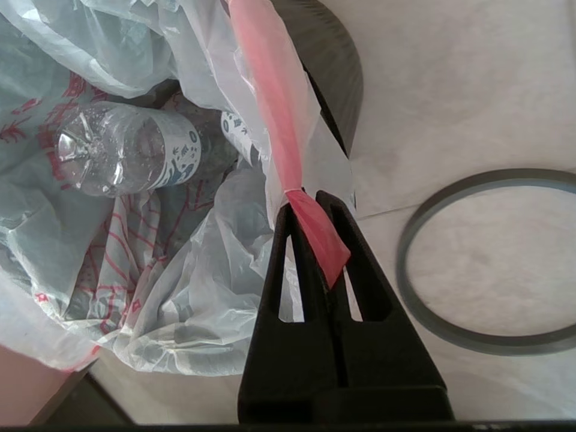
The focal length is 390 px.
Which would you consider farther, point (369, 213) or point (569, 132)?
point (369, 213)

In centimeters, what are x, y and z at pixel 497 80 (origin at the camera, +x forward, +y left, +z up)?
(34.5, -18.7, 12.2)

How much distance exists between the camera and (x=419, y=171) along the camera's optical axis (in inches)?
16.12

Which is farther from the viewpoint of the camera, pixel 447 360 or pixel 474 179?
pixel 447 360

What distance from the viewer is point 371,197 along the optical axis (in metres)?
0.441

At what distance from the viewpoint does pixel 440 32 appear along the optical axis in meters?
0.337

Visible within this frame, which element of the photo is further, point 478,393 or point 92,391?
point 92,391

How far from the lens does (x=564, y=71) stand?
32.8 cm

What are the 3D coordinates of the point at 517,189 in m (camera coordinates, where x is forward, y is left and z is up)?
(0.391, -0.232, 0.027)

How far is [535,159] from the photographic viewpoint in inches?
14.69

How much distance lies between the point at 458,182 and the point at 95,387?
92.8cm

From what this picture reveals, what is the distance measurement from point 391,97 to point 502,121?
10.5 centimetres

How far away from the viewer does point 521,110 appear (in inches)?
13.91

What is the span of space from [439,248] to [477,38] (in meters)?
0.224

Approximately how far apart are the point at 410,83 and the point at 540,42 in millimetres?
107

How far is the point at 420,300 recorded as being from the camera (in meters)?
0.498

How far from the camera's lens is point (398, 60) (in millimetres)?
358
